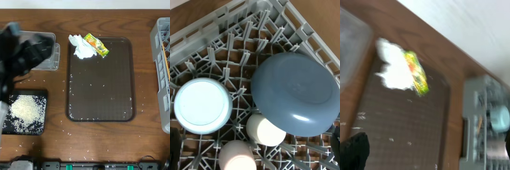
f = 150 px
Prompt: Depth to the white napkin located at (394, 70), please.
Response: Maybe 0.437 m.

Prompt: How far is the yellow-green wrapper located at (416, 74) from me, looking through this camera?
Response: That's 0.480 m.

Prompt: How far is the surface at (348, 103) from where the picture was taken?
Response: It's about 0.356 m away.

